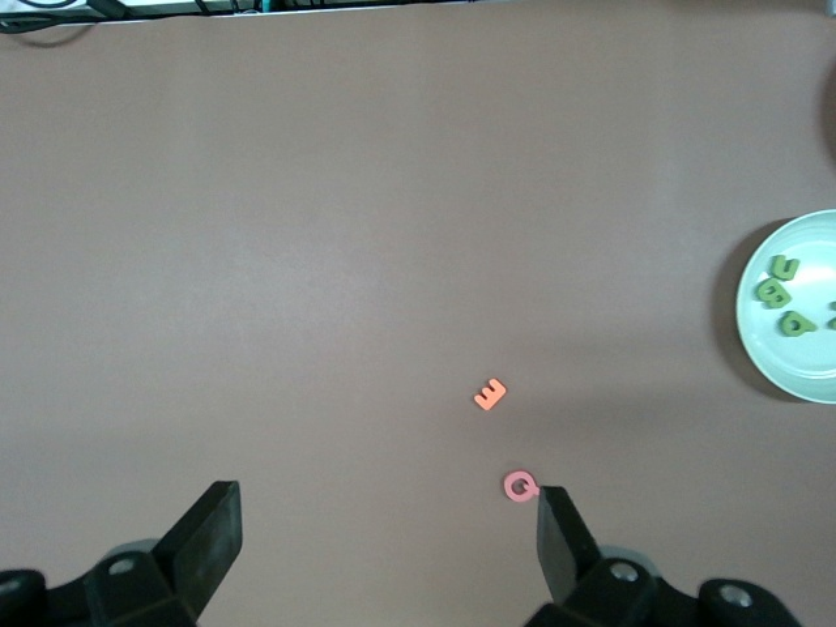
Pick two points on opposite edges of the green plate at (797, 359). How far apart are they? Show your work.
Actual size ≈ 17.3 cm
Opposite edges: (786, 224), (786, 391)
Apparent size = 391 − 224 = 167 px
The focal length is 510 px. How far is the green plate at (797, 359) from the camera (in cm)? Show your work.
Distance from the camera = focal length × actual size / apparent size = 510 × 17.3 / 167 = 52.8 cm
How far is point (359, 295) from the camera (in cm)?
55.0
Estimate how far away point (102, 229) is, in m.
0.56
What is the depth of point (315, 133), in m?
0.55
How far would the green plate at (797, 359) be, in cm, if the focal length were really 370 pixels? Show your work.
Distance from the camera = focal length × actual size / apparent size = 370 × 17.3 / 167 = 38.3 cm
